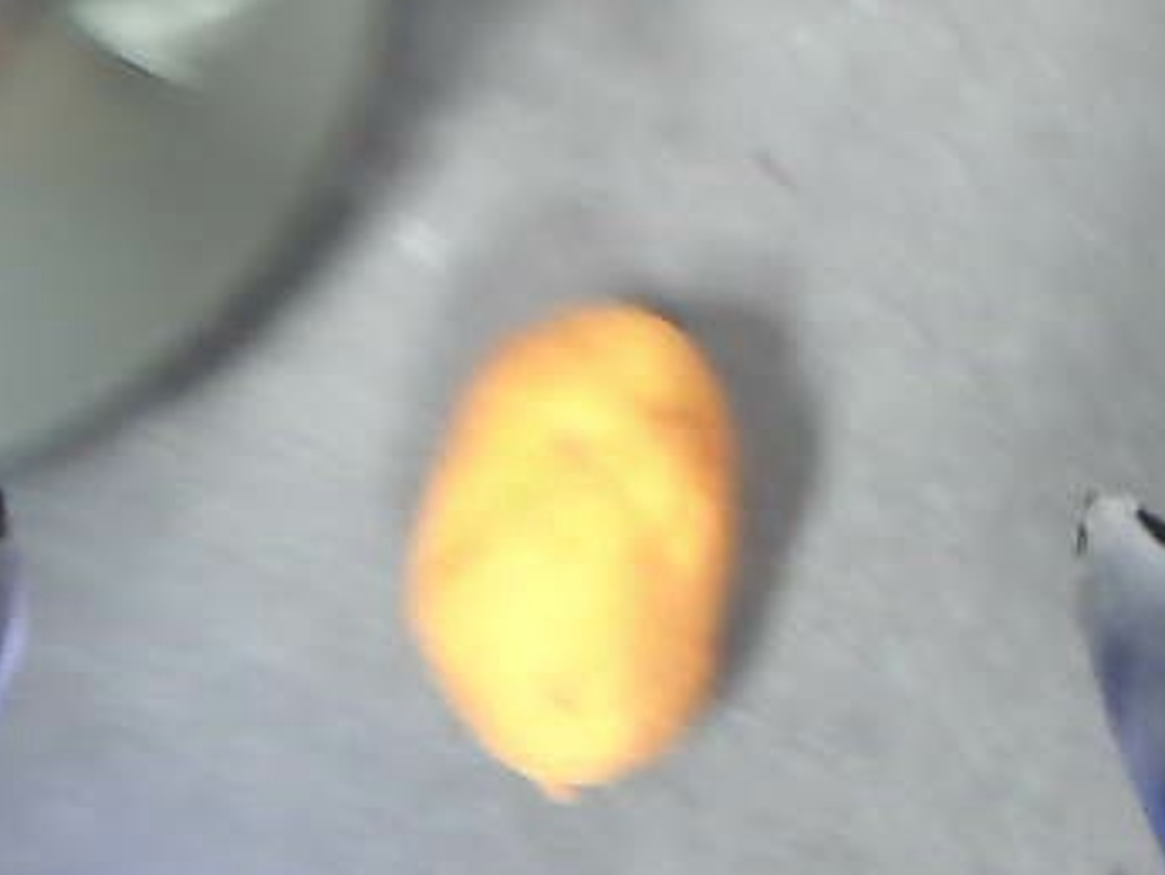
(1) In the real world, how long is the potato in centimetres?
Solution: 9.4 centimetres.
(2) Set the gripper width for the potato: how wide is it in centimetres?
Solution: 6.6 centimetres.
